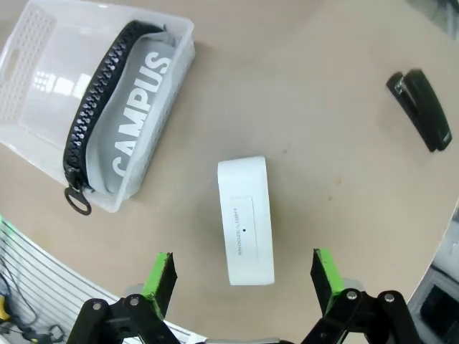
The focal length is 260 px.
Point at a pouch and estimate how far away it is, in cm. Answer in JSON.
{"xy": [133, 115], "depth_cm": 27.1}
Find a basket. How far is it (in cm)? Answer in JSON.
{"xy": [40, 51], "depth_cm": 30.8}
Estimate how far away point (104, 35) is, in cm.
30.7
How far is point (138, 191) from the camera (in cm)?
32.5
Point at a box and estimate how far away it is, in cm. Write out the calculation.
Location: (246, 218)
Opposite edges: (222, 224), (270, 220)
Size in pixels = sqrt((270 - 222)^2 + (224 - 220)^2) = 48 px
True size ≈ 4.6 cm
Distance from the camera = focal length * true size / size in pixels = 260 * 4.6 / 48 = 24.9 cm
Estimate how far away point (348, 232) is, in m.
0.311
